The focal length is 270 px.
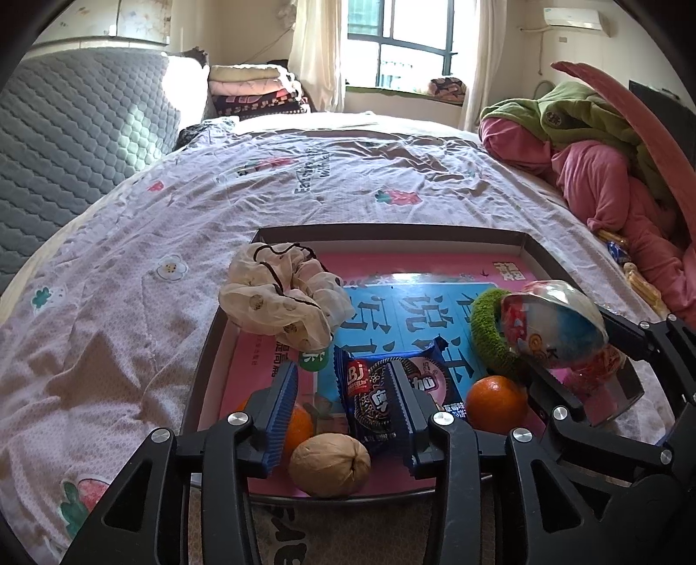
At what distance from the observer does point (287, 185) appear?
0.392 metres

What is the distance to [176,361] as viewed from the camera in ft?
0.525

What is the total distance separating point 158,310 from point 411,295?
0.719 ft

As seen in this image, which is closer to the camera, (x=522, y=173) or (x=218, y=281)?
(x=218, y=281)

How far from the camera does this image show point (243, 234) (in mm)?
287

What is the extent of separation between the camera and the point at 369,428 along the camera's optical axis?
4.53 inches

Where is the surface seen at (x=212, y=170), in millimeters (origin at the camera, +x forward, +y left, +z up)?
(446, 261, 254)

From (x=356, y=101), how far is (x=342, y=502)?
283.3 cm

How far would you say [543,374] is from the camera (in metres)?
0.106

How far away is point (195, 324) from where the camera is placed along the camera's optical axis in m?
0.187

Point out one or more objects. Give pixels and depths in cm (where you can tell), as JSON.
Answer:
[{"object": "flowered bedsheet", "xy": [218, 208], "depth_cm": 32.8}, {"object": "blue cookie packet", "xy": [367, 399], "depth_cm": 12.3}, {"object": "walnut", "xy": [329, 464], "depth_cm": 8.7}, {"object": "grey quilted headboard", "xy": [66, 130]}, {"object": "cream scrunchie", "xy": [278, 300], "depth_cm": 13.6}, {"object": "shallow pink-lined box lid", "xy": [435, 247], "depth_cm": 26.4}]

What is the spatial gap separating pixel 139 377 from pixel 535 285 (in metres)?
0.275

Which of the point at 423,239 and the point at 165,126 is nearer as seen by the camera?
the point at 423,239

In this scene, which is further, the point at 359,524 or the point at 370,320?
the point at 370,320

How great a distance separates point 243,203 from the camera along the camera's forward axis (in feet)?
1.110

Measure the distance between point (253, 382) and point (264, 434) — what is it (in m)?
0.092

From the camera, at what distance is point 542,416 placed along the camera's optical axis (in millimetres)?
95

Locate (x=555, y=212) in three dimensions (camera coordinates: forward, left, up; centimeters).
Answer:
(36.9, -39.7, 16.0)
